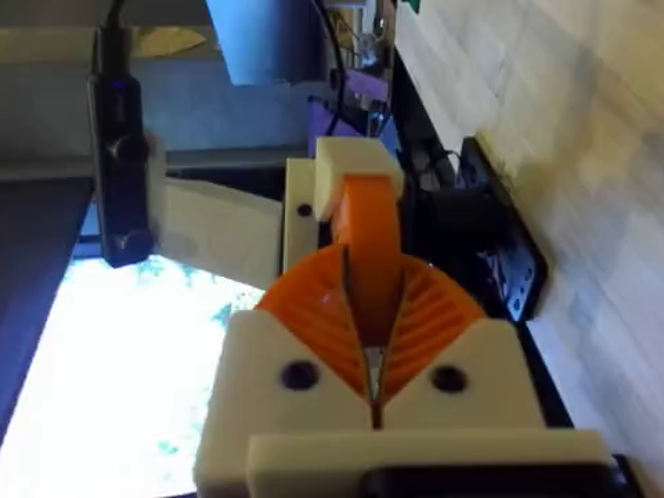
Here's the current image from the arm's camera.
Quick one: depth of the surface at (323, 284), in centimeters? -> 17 cm
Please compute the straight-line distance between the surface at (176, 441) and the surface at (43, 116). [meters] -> 2.25 m
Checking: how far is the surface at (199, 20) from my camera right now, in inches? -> 135 in
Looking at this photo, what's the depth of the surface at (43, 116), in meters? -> 3.20 m
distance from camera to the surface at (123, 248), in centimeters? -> 34 cm
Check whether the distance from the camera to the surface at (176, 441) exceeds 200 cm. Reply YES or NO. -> YES
